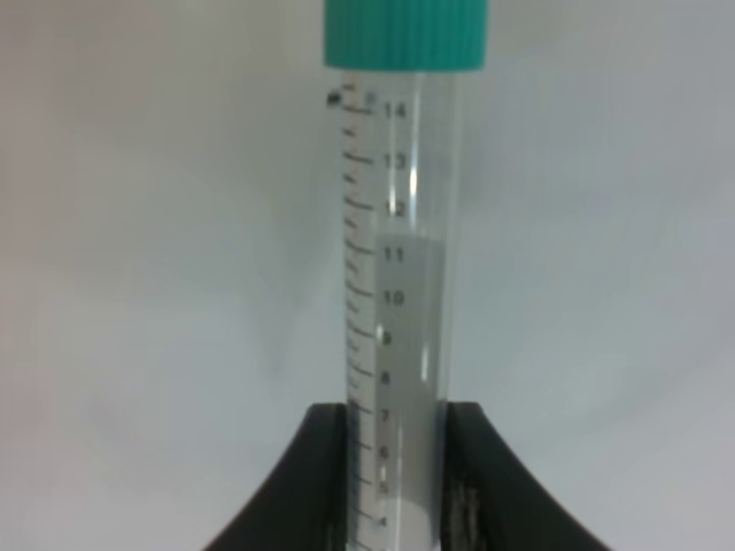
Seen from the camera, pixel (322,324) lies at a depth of 22.0 centimetres.
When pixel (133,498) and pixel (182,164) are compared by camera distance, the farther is pixel (182,164).
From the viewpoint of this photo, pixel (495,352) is 22.4 centimetres away.
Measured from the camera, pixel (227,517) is 23.0 centimetres away.
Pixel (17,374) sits 21.8 centimetres from the camera.
